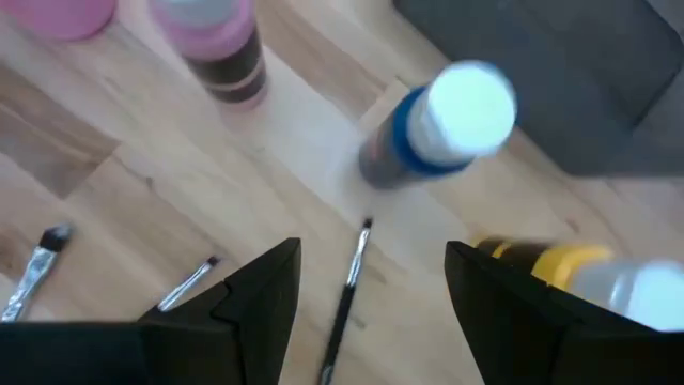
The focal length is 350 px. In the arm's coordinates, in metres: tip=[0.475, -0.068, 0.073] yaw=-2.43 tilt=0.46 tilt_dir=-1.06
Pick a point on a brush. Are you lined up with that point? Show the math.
Brush: pixel (347, 283)
Where the gripper would land: (346, 241)
Error right in the picture ≈ 0.001 m
Error up in the picture ≈ -0.023 m
Picture right, in the arm's axes = (cos(yaw), sin(yaw)) = (cos(-2.43), sin(-2.43)) = (-0.757, -0.653)
Picture up, in the arm's axes = (-sin(yaw), cos(yaw)) = (0.653, -0.757)
Move = error right × picture right + error up × picture up = 0.001 × (-0.757, -0.653) + (-0.023) × (0.653, -0.757) = (-0.016, 0.017) m
Goal = tip + move = (0.475, -0.068) + (-0.016, 0.017) = (0.459, -0.051) m
Distance to move = √((-0.016)² + 0.017²) = 0.023 m
Lined up (within 0.02 m)? 0.023 ≥ 0.02, so no
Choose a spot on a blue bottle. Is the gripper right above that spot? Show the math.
Blue bottle: pixel (434, 127)
Where the gripper would land: (346, 241)
Error right in the picture ≈ 0.014 m
Error up in the picture ≈ 0.037 m
Picture right, in the arm's axes = (cos(yaw), sin(yaw)) = (cos(-2.43), sin(-2.43)) = (-0.757, -0.653)
Picture up, in the arm's axes = (-sin(yaw), cos(yaw)) = (0.653, -0.757)
Move = error right × picture right + error up × picture up = 0.014 × (-0.757, -0.653) + 0.037 × (0.653, -0.757) = (0.014, -0.037) m
Goal = tip + move = (0.475, -0.068) + (0.014, -0.037) = (0.489, -0.105) m
Distance to move = √(0.014² + (-0.037)²) = 0.040 m
Lined up (within 0.02 m)? 0.040 ≥ 0.02, so no
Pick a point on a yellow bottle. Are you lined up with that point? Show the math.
Yellow bottle: pixel (588, 272)
Where the gripper would land: (346, 241)
Error right in the picture ≈ 0.078 m
Error up in the picture ≈ -0.008 m
Picture right, in the arm's axes = (cos(yaw), sin(yaw)) = (cos(-2.43), sin(-2.43)) = (-0.757, -0.653)
Picture up, in the arm's axes = (-sin(yaw), cos(yaw)) = (0.653, -0.757)
Move = error right × picture right + error up × picture up = 0.078 × (-0.757, -0.653) + (-0.008) × (0.653, -0.757) = (-0.064, -0.045) m
Goal = tip + move = (0.475, -0.068) + (-0.064, -0.045) = (0.411, -0.113) m
Distance to move = √((-0.064)² + (-0.045)²) = 0.078 m
Lined up (within 0.02 m)? 0.078 ≥ 0.02, so no
